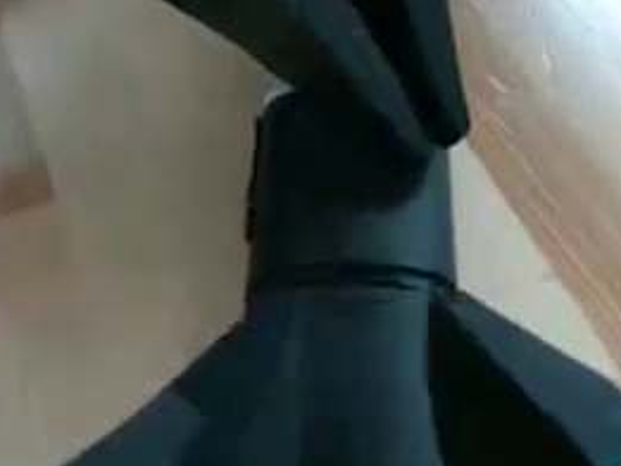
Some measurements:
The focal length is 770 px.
What's the depth to pixel (531,120)? I need it in cm. Format: JSON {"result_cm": 18.5}
What's the depth to pixel (358,105)? I need it in cm. Format: JSON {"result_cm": 12.7}
What's the depth to pixel (32,10)? I need it in cm. Format: JSON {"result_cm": 20.1}
What's the depth to pixel (134,10)? I need it in cm. Format: JSON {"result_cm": 20.1}
What's the depth to pixel (162,215)? I need it in cm. Format: JSON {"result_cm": 17.2}
What's the depth to pixel (360,155)? I need it in cm. Format: JSON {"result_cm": 12.9}
What's the range from the camera to pixel (536,431)? I need it in cm. Format: JSON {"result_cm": 6.9}
